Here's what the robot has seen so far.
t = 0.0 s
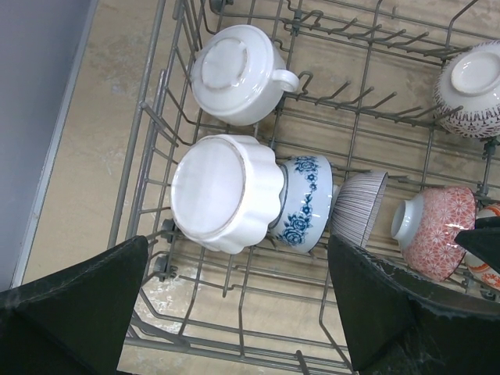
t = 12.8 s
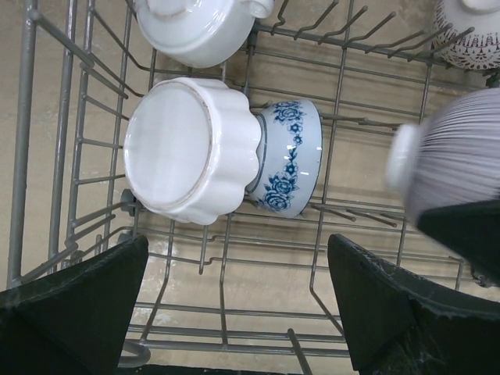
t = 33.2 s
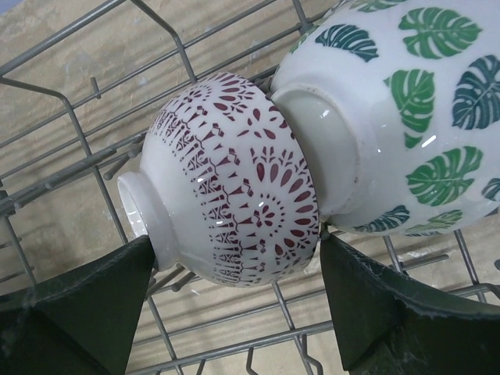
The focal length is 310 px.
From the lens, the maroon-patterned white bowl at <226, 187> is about 10.9 cm away.
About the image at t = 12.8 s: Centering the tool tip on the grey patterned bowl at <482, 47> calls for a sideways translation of 22.8 cm to the right.
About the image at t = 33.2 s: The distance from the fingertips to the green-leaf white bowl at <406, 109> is 9.3 cm.
